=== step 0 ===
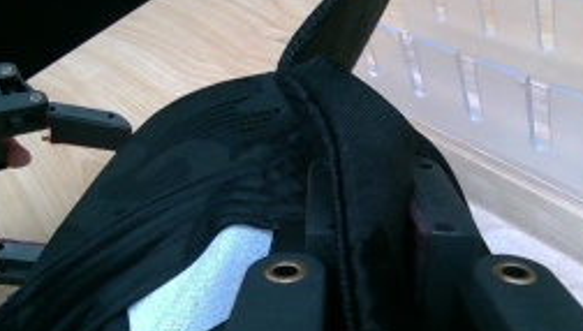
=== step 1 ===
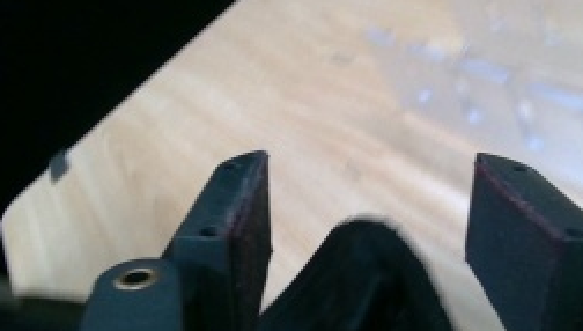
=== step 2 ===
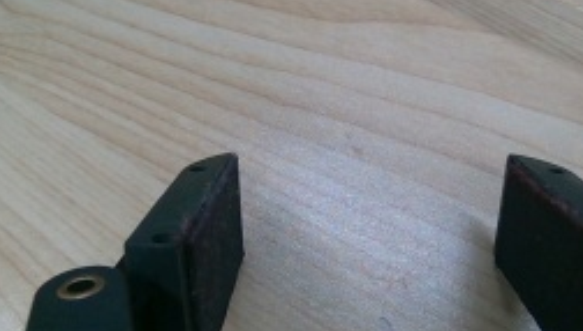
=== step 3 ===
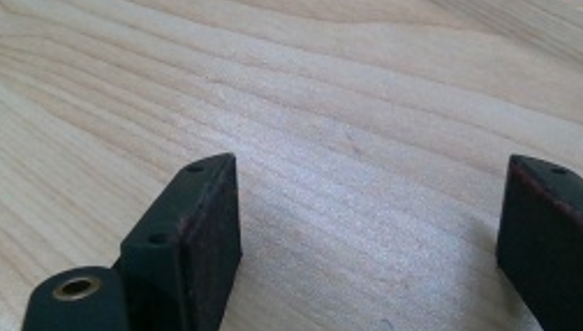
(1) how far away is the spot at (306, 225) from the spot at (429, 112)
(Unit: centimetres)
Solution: 4.4
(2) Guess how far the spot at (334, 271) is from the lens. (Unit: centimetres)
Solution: 10.7
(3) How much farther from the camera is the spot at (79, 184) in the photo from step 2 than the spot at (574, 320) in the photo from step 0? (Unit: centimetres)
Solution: 6.2
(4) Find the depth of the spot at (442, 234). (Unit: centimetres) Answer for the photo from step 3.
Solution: 11.0
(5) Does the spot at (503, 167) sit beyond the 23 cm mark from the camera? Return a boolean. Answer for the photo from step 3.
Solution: false
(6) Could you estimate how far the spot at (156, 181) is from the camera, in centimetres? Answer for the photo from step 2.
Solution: 12.1
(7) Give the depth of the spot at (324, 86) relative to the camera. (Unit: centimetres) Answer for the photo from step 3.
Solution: 13.2
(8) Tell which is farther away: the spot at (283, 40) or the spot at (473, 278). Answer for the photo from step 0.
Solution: spot at (283, 40)
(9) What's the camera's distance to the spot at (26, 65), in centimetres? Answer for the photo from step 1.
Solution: 67.5
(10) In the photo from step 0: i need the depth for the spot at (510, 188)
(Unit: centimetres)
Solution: 25.3
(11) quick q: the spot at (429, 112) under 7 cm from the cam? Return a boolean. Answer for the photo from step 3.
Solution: false
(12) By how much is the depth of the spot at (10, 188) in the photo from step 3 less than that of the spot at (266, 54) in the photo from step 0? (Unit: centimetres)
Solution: 29.5
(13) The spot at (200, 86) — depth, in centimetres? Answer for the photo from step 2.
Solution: 13.5
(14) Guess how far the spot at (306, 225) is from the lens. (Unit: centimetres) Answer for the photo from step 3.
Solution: 11.3
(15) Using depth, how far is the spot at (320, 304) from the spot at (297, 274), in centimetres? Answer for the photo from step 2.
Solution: 0.8
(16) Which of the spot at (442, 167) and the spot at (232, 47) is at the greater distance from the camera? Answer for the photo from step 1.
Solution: spot at (232, 47)
